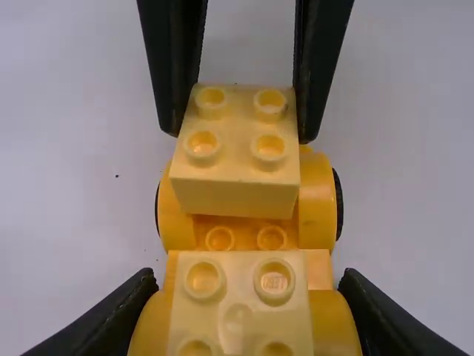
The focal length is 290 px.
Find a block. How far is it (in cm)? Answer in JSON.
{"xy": [235, 162], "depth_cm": 7.3}
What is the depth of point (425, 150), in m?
0.128
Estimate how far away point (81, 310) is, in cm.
10.7
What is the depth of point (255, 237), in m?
0.088
